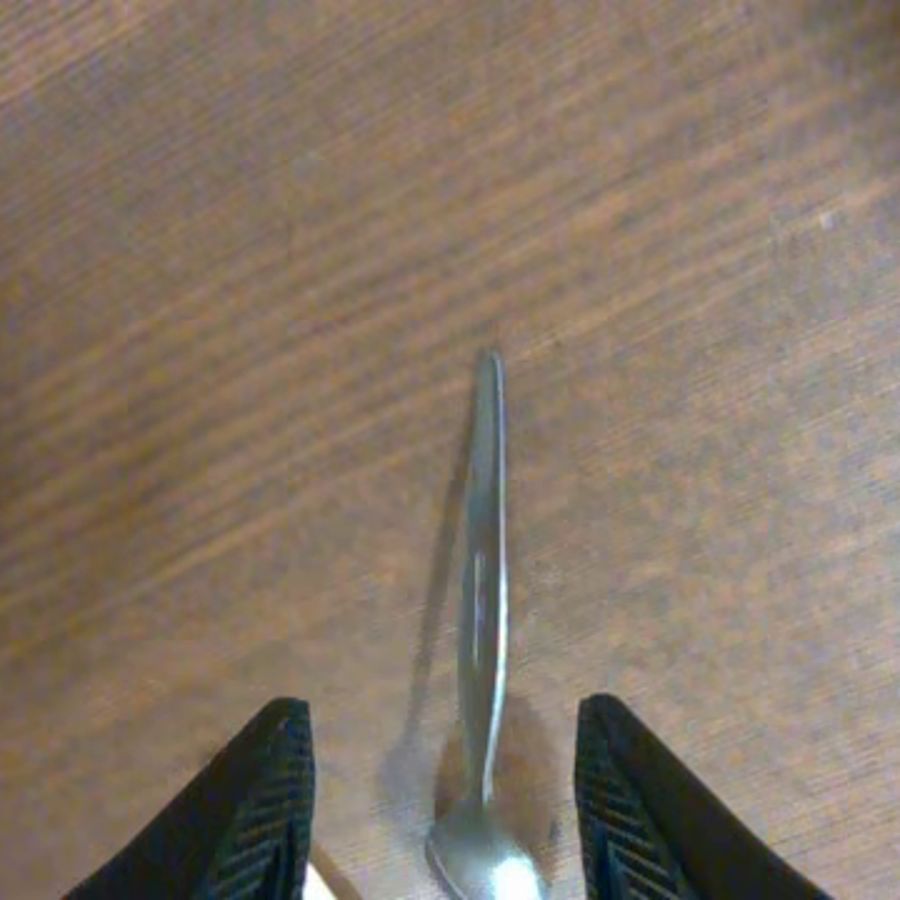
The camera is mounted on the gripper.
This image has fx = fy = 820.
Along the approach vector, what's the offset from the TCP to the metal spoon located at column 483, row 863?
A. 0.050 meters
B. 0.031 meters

A.

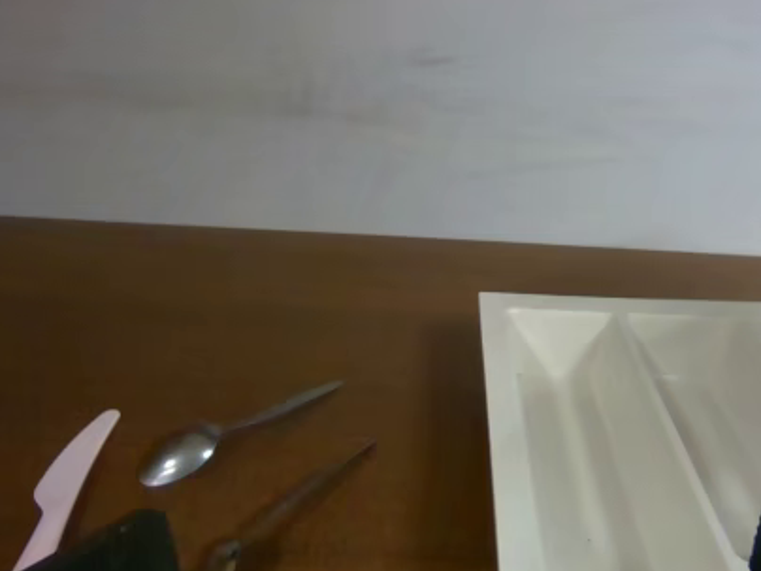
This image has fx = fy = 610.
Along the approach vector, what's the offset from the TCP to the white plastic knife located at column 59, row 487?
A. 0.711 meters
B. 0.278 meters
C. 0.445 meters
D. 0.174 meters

D.

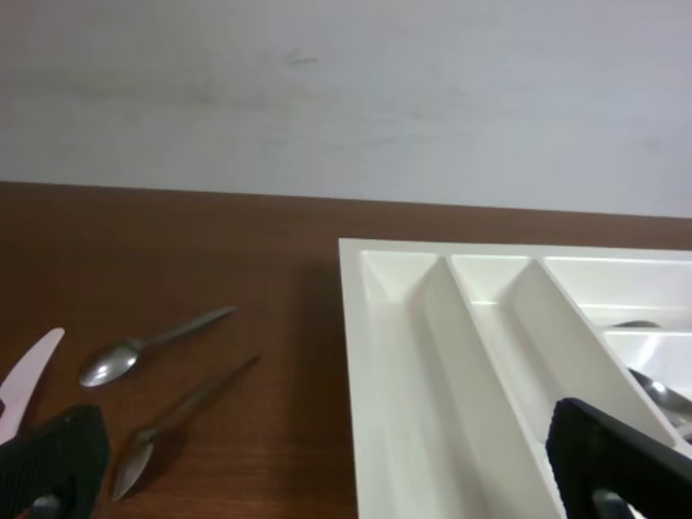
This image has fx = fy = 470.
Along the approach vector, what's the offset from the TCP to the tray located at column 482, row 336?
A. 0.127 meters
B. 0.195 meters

B.

